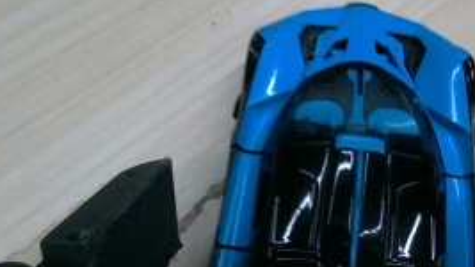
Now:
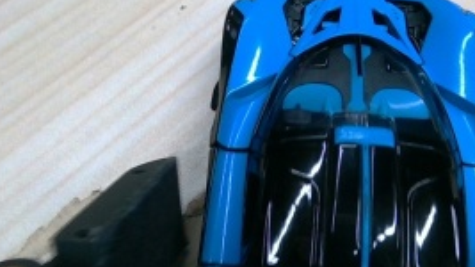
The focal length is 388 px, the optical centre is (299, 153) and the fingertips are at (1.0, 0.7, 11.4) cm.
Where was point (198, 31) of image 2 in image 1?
[226, 43]
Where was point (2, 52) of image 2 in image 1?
[59, 54]
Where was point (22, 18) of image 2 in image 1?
[77, 27]
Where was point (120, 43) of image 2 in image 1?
[158, 50]
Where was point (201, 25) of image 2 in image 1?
[229, 39]
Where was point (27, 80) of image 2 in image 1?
[78, 78]
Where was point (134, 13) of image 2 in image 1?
[172, 26]
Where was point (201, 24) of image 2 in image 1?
[229, 38]
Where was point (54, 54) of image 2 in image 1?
[102, 57]
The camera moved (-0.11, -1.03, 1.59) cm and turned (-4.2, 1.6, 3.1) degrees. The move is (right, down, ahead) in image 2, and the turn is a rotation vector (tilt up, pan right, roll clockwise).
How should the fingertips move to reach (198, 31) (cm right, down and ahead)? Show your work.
In image 1: (226, 43)
Lens distortion: small, but the parallax is too slight for a reliable depth
Depth by eye ≈ 12.4 cm
Right of the camera = (x − centre x) × depth ÷ focal length = (198 − 299) × 12.4 ÷ 388 = -3.2 cm
Down from the camera = (y − centre y) × depth ÷ focal length = (31 − 153) × 12.4 ÷ 388 = -3.9 cm
Offset = (right, down, depth) − fingertips = (-3.2, -3.9, 12.4) − (1.0, 0.7, 11.4) = (-4.2, -4.6, 1.0) cm
Between the fingers? no
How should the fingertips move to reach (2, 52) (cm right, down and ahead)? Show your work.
In image 1: (59, 54)
Lens distortion: small
Corrected for the turn = (59, 54) rotated by (4.2, -1.6, -3.1) degrees = (32, 35)
Disparity in x = 32 − 2 = 30 px
Pixels from centre = 32 − 299 = -267 px
Depth = (focal length × move right − pixels from centre × move ahead) ÷ disparity = (388 × (-0.11) − (-267) × 1.59) ÷ 30 = (-42.68 − (-424.53)) ÷ 30 = 381.85 ÷ 30 = 12.7 cm
Right of the camera = (x − centre x) × depth ÷ focal length = (2 − 299) × 12.7 ÷ 388 = -9.7 cm
Down from the camera = (y − centre y) × depth ÷ focal length = (52 − 153) × 12.7 ÷ 388 = -3.3 cm
Offset = (right, down, depth) − fingertips = (-9.7, -3.3, 12.7) − (1.0, 0.7, 11.4) = (-10.7, -4.0, 1.3) cm
Between the fingers? no
